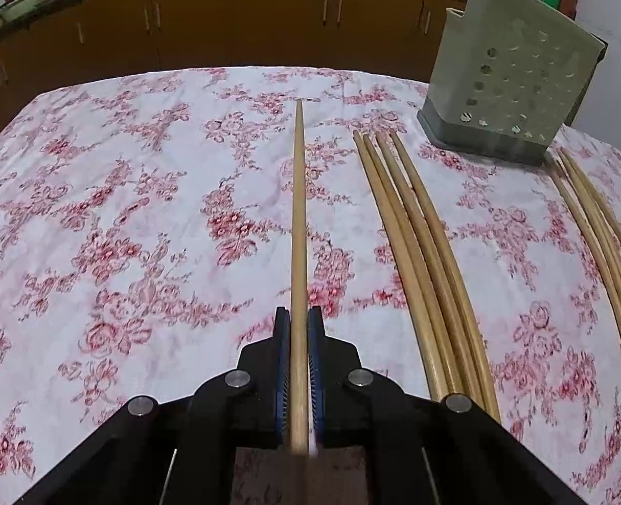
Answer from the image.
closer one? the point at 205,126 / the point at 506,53 The point at 506,53
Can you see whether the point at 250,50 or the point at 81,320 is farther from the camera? The point at 250,50
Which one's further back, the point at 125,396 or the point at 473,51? The point at 473,51
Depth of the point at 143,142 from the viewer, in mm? 203 mm
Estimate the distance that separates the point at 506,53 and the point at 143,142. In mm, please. 273 mm
